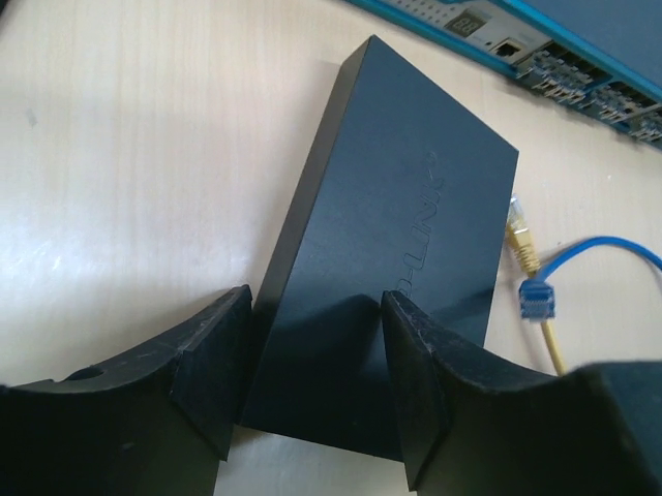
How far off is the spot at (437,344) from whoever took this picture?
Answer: 92 millimetres or so.
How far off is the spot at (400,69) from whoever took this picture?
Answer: 169 millimetres or so.
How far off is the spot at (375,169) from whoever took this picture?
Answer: 156 millimetres or so.
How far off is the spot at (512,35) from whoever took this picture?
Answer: 215 millimetres or so.
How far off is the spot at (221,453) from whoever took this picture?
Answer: 112 millimetres or so.
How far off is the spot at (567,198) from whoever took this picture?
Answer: 269 millimetres or so.
